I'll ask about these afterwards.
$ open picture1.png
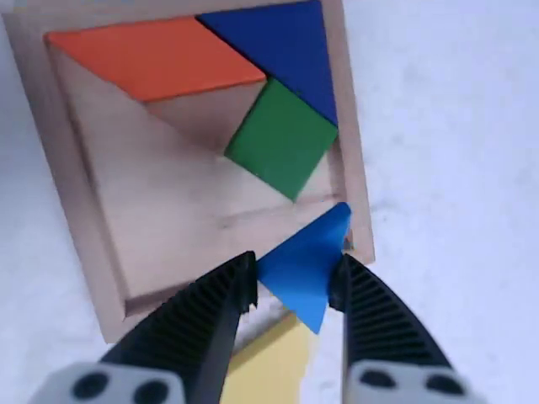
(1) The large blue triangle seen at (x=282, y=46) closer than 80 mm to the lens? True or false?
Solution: false
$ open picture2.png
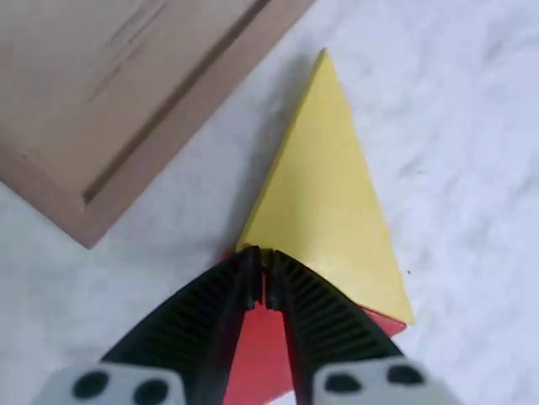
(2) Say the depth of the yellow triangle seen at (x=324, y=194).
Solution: 122 mm
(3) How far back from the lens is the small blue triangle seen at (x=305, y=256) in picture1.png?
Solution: 122 mm
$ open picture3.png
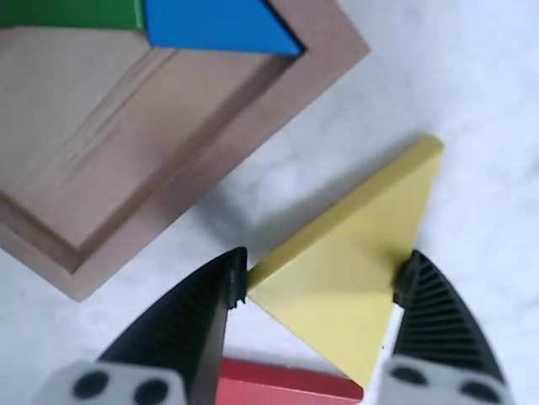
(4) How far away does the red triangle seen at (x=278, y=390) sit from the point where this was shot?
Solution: 144 mm
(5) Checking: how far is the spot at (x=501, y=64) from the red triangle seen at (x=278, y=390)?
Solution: 128 mm
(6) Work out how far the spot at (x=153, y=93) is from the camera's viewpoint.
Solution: 97 mm
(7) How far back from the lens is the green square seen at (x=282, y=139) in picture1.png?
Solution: 152 mm
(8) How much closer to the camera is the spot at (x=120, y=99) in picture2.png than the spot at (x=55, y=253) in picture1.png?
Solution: 32 mm
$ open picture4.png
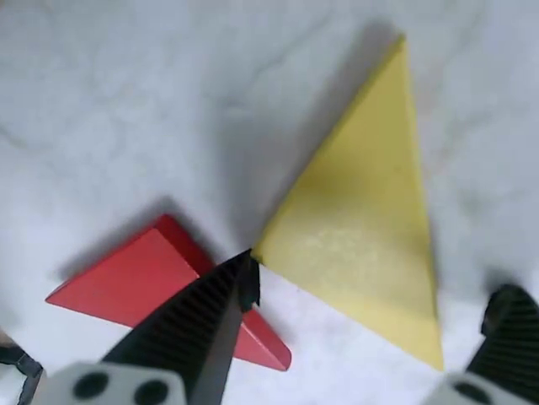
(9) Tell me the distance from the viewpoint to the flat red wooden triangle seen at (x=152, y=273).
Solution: 124 mm
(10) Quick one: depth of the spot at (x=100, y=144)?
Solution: 112 mm
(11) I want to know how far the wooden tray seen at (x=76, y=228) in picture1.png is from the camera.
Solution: 141 mm
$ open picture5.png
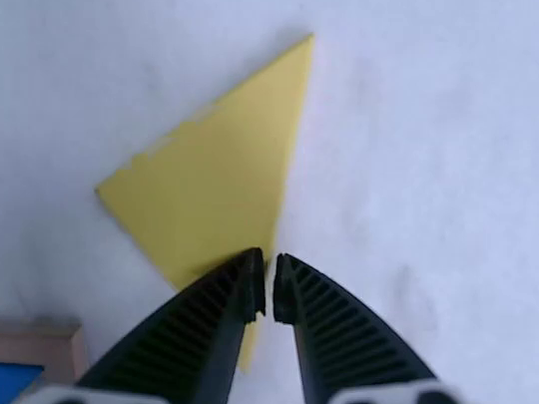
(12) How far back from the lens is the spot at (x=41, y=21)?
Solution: 116 mm
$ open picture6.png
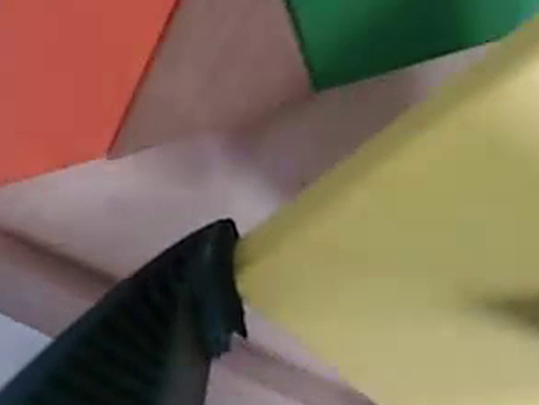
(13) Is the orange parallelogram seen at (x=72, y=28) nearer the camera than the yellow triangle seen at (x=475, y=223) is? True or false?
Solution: false
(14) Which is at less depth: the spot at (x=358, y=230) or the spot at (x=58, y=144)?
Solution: the spot at (x=358, y=230)
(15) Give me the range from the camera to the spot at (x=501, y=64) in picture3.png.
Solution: 89 mm
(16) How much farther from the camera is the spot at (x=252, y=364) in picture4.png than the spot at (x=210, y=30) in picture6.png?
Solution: 22 mm
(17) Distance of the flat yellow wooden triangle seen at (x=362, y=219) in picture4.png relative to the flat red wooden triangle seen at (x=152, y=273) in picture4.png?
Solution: 70 mm
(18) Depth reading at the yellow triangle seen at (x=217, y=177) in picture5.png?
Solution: 126 mm
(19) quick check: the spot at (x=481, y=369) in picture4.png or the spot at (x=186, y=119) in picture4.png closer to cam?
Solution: the spot at (x=481, y=369) in picture4.png
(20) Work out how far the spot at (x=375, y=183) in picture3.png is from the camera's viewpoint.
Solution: 103 mm
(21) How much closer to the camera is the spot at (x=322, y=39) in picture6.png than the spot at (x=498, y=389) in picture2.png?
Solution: 31 mm
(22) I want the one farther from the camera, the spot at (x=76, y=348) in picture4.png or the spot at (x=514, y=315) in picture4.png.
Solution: the spot at (x=76, y=348) in picture4.png
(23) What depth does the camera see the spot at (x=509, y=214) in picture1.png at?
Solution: 210 mm
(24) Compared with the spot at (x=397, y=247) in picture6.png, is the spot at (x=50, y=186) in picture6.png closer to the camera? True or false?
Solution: false
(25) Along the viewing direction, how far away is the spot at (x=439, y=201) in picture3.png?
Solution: 109 mm
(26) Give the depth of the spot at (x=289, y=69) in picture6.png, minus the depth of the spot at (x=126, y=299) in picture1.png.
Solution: -27 mm
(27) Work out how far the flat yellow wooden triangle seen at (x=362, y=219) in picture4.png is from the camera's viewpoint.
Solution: 103 mm
